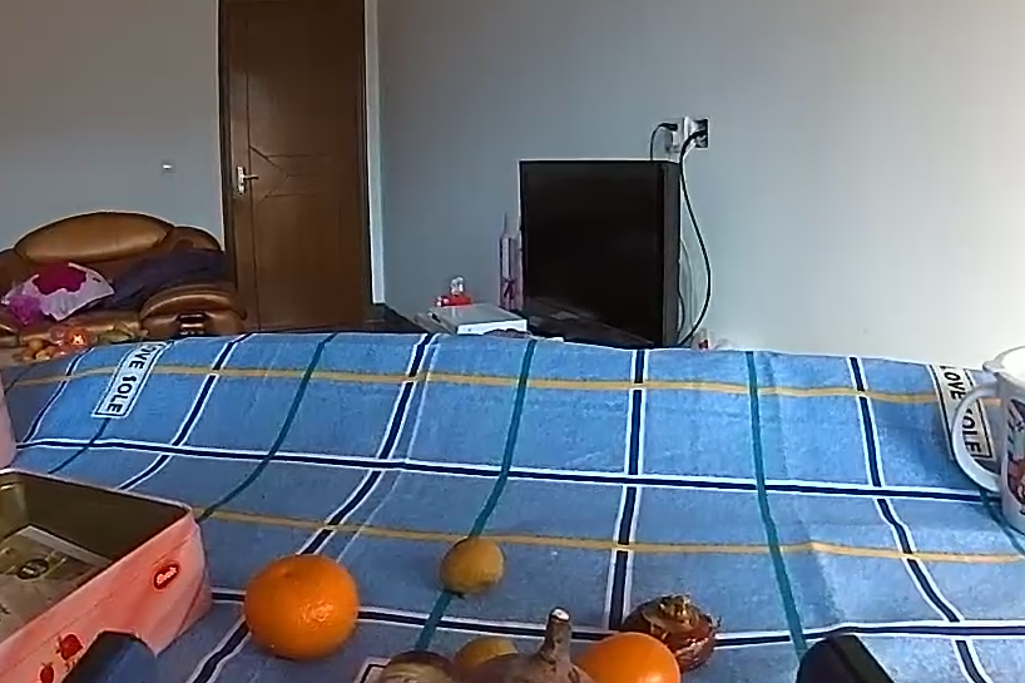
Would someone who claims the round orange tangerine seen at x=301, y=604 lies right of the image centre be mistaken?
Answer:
Yes.
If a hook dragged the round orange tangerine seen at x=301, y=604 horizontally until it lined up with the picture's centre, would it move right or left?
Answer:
Right.
